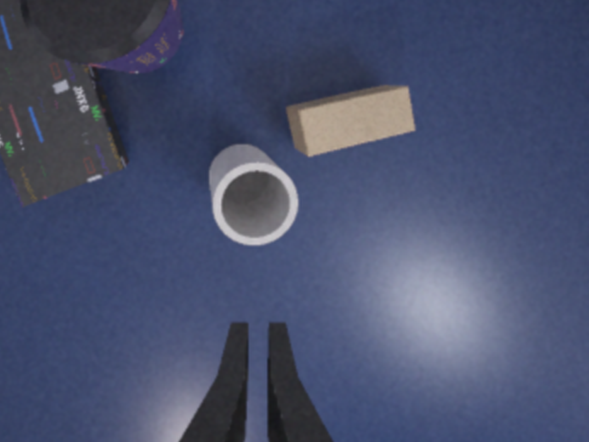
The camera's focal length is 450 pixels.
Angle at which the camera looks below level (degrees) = 69
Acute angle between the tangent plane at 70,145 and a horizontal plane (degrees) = 0
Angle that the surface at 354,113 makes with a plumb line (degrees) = 90
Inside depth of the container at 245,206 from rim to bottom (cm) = 6.6
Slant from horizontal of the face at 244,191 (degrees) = 1
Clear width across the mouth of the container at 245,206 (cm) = 3.4
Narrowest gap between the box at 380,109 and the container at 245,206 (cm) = 1.8
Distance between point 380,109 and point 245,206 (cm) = 10.1
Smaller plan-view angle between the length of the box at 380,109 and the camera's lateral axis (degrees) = 12
